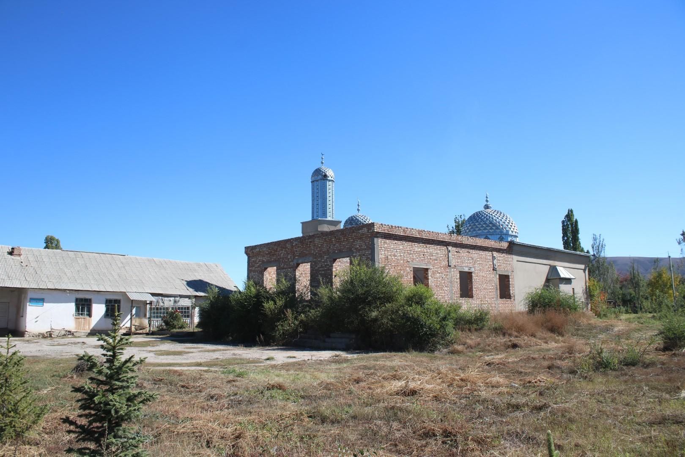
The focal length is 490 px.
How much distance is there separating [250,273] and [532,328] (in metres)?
13.4

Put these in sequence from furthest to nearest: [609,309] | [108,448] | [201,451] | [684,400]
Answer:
[609,309], [684,400], [201,451], [108,448]

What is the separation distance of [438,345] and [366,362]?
3.81 metres

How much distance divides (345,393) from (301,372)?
8.86ft

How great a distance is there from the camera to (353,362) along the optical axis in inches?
473

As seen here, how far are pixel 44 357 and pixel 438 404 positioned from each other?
11.8 meters

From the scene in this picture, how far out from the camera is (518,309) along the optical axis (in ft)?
77.2

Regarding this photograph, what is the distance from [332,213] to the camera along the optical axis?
29719mm

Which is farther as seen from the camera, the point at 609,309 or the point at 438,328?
the point at 609,309

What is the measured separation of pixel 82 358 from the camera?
423 centimetres

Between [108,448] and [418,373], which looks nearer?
[108,448]

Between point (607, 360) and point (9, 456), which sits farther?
point (607, 360)

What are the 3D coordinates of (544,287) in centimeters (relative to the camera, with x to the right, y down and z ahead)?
(1014, 294, 2450)

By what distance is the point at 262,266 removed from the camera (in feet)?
77.5

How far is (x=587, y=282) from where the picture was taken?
93.8ft

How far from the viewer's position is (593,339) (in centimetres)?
1622

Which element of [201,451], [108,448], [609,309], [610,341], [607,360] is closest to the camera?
[108,448]

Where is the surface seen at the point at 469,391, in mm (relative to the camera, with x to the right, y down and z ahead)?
(2005, 2565, 7711)

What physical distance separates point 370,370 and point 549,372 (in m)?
3.46

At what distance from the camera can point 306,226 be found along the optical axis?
29.5 metres

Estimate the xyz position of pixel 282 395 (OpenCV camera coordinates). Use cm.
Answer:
(-93, 259, 760)

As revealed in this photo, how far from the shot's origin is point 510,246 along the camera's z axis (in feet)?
77.6

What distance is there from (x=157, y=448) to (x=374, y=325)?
1127cm
